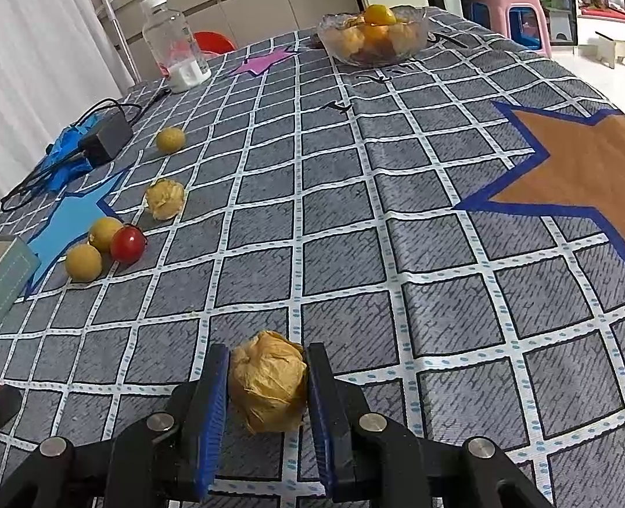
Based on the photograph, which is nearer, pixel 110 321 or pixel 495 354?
pixel 495 354

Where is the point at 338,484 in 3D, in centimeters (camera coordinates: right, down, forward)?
(0.6, 4.5, 6.0)

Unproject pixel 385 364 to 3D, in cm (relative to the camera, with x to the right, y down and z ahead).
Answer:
(2.7, 4.0, 12.6)

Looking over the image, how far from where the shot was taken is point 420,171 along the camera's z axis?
0.647ft

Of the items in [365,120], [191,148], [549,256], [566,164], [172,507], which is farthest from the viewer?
[191,148]

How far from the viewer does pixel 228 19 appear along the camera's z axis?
4.214 ft

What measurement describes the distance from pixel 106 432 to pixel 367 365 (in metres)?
0.119

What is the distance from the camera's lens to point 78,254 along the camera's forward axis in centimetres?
19.8

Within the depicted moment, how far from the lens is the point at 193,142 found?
0.314 metres

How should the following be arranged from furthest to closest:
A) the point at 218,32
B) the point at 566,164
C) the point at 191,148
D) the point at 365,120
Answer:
the point at 218,32
the point at 191,148
the point at 365,120
the point at 566,164

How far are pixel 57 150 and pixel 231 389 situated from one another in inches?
18.09

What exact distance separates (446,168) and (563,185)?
0.228ft

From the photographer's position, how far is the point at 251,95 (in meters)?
0.360

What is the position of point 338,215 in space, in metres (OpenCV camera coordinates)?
(0.014, -0.020, 0.186)

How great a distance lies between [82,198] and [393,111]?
1.010 feet

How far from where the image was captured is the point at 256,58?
48.6 centimetres

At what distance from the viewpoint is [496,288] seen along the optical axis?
0.440 ft

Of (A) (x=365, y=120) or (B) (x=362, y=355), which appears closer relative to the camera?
(B) (x=362, y=355)

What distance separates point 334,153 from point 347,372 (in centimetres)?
15.0

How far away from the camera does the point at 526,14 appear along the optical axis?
1.187 m

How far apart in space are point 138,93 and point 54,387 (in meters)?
0.597

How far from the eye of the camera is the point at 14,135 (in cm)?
71.3

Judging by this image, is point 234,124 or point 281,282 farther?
point 234,124
